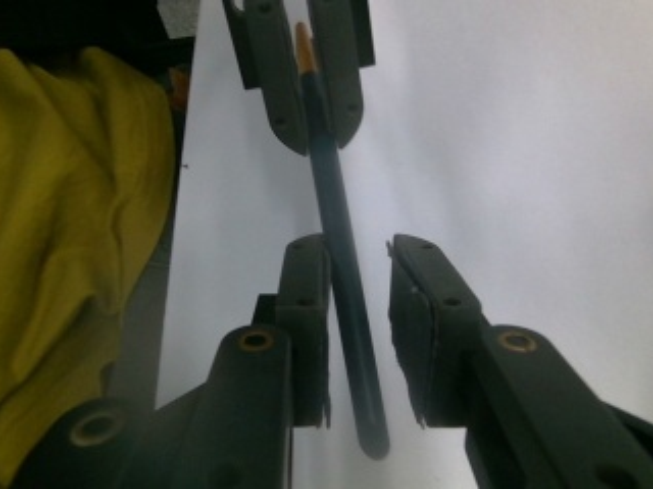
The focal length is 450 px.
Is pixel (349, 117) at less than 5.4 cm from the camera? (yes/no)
no
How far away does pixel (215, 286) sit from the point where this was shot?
18 cm
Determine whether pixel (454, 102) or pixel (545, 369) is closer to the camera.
pixel (545, 369)
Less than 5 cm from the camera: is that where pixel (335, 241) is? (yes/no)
no
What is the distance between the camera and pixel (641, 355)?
15 cm
